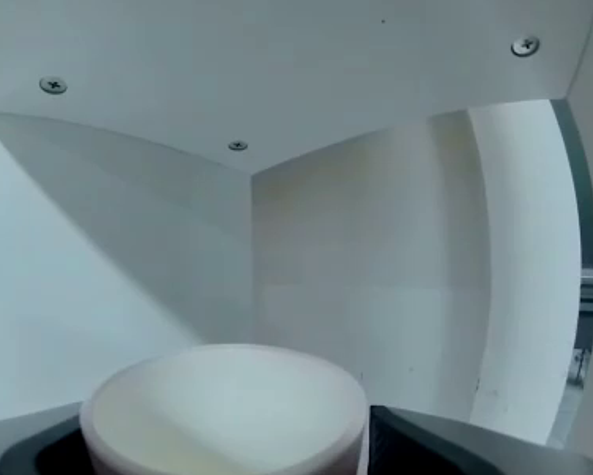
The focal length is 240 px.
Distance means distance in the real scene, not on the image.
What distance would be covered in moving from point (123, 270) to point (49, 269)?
47 millimetres

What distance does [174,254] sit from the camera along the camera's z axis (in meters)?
0.162

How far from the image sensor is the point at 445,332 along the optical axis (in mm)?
205

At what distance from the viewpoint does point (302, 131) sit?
0.610ft

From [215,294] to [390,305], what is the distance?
170mm

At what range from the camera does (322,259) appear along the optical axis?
0.874 ft

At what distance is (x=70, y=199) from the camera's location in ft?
0.345

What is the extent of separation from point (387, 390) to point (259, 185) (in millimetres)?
284

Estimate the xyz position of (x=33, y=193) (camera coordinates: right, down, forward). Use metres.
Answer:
(-0.142, -0.036, 0.087)

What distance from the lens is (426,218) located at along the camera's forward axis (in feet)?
0.754

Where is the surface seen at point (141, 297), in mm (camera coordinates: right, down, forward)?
(-104, 37, 134)

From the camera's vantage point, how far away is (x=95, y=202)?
0.119 meters

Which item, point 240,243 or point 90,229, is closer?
point 90,229

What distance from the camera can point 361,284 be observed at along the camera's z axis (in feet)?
0.808

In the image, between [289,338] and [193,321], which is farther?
[289,338]

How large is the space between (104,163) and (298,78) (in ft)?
0.425

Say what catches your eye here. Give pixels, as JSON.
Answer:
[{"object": "cup", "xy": [226, 444]}]

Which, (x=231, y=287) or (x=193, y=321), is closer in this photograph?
(x=193, y=321)
